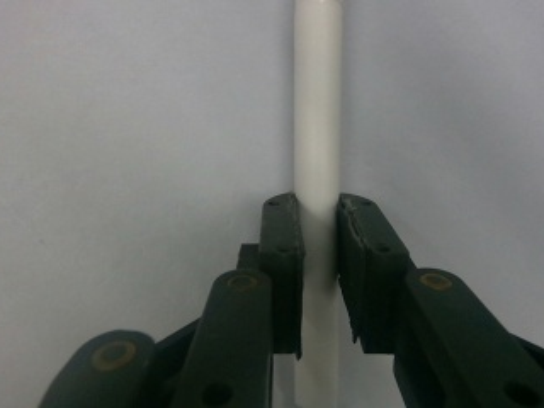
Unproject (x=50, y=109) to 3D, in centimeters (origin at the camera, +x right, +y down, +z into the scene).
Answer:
(-6.3, -2.7, 10.6)

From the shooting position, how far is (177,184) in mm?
110

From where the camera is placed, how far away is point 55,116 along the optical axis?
0.349ft

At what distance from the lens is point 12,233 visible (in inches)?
4.33

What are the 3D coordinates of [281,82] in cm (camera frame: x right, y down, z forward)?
(0.3, -3.5, 10.7)

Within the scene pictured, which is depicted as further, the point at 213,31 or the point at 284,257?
the point at 213,31

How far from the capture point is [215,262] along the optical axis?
11.3cm

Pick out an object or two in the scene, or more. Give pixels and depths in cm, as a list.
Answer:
- white pen (315, 128): 8.5 cm

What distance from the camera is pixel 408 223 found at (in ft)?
0.370

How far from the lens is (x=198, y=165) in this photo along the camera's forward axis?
0.109 meters

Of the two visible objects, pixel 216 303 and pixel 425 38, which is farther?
pixel 425 38

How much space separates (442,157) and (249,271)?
7.5 centimetres

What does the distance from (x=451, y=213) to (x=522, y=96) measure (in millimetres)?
41

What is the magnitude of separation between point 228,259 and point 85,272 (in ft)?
0.140

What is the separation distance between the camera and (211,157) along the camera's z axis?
0.357 ft

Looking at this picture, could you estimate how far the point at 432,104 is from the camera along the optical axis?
109 mm

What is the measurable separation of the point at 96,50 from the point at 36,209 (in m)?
0.049
